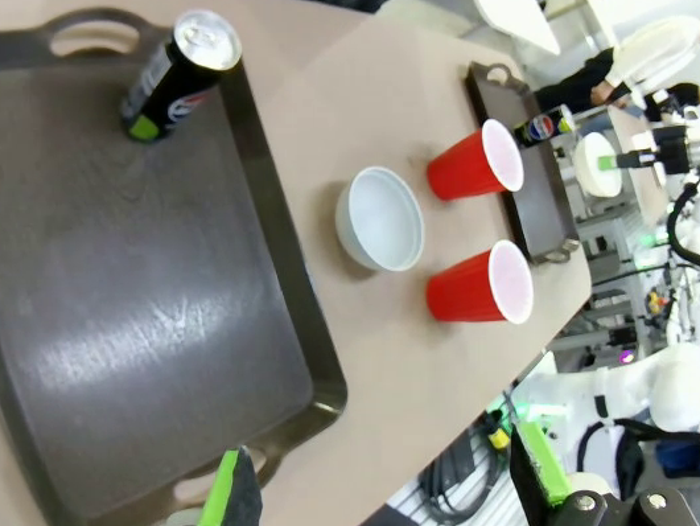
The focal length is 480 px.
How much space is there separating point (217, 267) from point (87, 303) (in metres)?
0.124

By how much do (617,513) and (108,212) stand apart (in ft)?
1.255

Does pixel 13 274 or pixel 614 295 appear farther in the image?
pixel 614 295

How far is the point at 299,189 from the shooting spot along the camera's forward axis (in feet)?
1.665

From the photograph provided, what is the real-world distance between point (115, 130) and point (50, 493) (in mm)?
297

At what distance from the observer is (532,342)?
0.802 metres

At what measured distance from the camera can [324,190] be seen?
1.739ft

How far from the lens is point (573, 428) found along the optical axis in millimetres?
1006

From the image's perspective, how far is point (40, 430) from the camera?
0.279 metres

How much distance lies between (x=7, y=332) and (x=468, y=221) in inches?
24.73

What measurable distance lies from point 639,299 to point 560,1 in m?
3.554

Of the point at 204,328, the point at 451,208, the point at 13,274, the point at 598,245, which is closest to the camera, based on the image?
the point at 13,274

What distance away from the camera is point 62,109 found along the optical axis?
0.333 metres

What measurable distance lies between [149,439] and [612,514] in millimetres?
348

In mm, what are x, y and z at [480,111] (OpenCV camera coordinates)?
(241, -280, 836)

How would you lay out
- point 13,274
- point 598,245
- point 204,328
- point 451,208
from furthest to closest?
point 598,245 > point 451,208 > point 204,328 > point 13,274

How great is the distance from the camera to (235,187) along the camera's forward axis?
447 mm

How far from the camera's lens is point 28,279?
11.62 inches

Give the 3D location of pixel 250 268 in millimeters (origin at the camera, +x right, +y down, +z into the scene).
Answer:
(-93, 6, 442)

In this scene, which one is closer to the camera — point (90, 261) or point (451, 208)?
point (90, 261)

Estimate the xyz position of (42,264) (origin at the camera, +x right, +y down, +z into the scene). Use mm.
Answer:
(-227, 1, 305)

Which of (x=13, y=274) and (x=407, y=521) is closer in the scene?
(x=13, y=274)

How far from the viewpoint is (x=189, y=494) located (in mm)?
344
